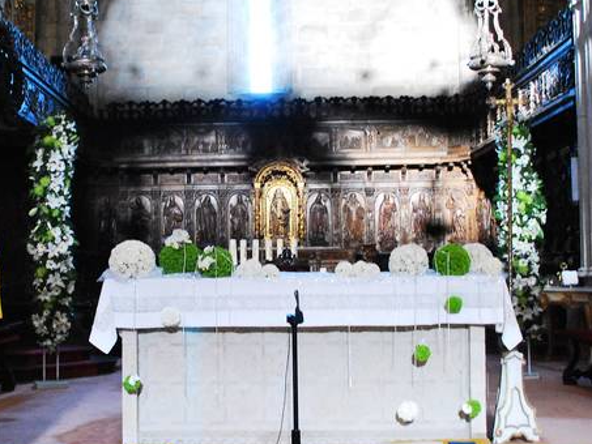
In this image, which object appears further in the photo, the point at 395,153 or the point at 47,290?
the point at 395,153

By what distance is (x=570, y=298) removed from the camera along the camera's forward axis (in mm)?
9601

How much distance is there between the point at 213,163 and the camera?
14.9 meters

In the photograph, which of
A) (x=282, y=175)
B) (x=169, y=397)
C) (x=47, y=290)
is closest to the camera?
(x=169, y=397)

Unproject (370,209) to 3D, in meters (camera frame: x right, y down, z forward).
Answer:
(1.25, -0.21, 15.03)

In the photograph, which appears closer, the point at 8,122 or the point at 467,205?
the point at 8,122

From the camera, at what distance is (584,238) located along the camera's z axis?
995cm

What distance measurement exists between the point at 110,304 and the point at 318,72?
467 inches

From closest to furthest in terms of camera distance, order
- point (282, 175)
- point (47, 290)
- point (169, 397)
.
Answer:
point (169, 397)
point (47, 290)
point (282, 175)

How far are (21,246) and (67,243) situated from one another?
1.15 meters

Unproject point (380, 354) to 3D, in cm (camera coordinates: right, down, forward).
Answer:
(55, 87, 584)

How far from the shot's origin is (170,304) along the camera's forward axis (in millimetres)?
5636

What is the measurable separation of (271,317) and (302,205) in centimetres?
923

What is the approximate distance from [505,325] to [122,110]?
1052cm

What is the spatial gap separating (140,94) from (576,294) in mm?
9880

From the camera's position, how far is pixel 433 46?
55.4ft

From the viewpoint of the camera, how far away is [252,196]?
14.8 metres

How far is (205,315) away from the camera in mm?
5629

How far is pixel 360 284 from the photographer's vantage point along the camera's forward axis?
565 cm

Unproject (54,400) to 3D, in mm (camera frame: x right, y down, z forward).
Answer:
(-2180, 1609, 7769)

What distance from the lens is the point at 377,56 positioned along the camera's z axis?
16.9 meters

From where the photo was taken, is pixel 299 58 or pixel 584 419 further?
pixel 299 58

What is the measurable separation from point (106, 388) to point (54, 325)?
979mm
